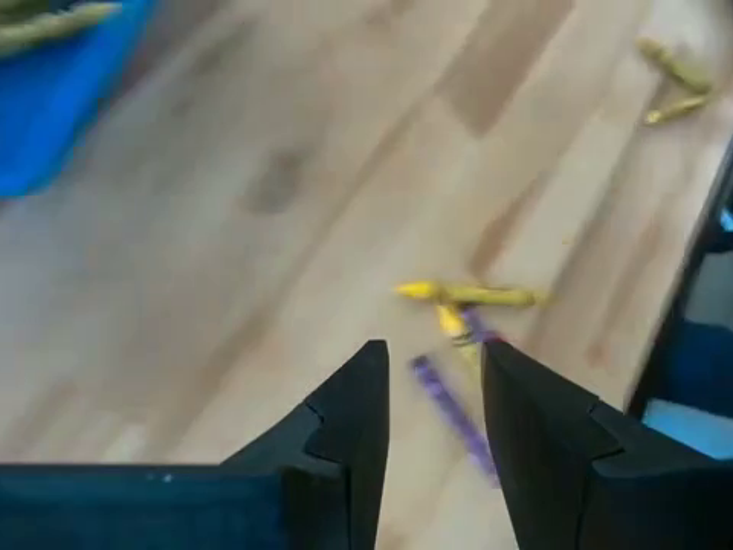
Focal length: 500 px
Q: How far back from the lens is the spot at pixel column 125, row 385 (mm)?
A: About 187 millimetres from the camera.
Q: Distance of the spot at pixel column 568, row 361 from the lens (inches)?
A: 11.2 inches from the camera.
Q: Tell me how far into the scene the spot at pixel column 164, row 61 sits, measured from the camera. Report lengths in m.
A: Roughly 0.201 metres from the viewpoint.
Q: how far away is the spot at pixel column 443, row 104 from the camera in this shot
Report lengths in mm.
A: It's roughly 260 millimetres from the lens.
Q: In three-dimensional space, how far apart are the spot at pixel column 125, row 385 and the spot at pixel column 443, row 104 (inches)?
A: Approximately 7.8 inches.
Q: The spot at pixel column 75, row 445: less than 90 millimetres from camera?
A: No
